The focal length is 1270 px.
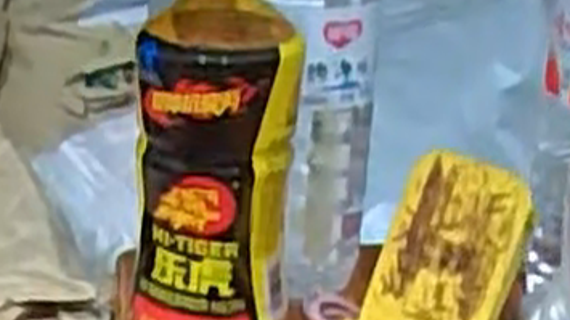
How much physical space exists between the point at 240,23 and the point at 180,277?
11.0cm

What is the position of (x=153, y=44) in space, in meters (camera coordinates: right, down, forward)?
(-0.052, -0.046, 0.502)

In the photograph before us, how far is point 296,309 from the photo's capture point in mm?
606

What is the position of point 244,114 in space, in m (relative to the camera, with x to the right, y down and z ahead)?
(-0.016, -0.018, 0.499)

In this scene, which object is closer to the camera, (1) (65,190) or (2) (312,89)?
(2) (312,89)

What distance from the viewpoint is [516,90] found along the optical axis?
1.126 m

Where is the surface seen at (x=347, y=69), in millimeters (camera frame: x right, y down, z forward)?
(28, -41, 574)

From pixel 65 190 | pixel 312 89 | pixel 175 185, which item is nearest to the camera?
pixel 175 185

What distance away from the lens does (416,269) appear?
1.807 ft

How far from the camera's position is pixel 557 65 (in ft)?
1.899

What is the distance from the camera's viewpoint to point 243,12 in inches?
20.88

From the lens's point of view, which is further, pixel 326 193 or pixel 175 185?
pixel 326 193

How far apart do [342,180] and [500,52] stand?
54.8 cm

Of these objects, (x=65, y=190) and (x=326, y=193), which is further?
(x=65, y=190)

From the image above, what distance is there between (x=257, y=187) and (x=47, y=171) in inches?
16.24

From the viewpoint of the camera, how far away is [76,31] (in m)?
1.374

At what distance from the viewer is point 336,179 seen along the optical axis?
58.9 cm

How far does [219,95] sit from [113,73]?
86.7 cm

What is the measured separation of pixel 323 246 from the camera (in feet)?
2.034

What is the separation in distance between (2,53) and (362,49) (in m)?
0.960

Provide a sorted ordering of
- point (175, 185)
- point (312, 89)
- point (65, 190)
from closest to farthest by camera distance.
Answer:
1. point (175, 185)
2. point (312, 89)
3. point (65, 190)

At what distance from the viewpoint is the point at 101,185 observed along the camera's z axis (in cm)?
96.9
